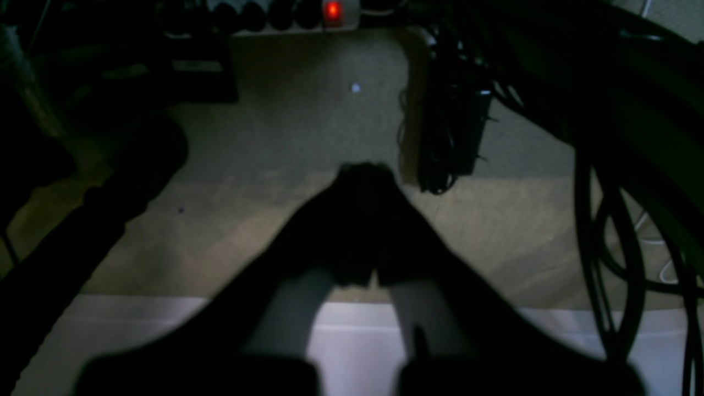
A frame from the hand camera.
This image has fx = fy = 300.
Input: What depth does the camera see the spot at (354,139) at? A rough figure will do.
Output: 72 cm
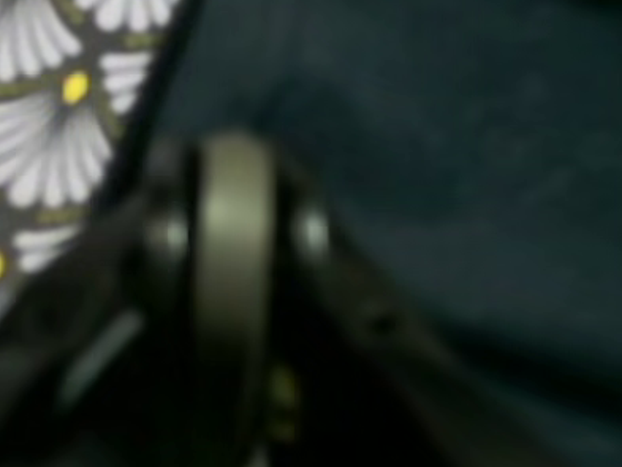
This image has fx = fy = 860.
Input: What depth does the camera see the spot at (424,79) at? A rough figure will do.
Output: 18 cm
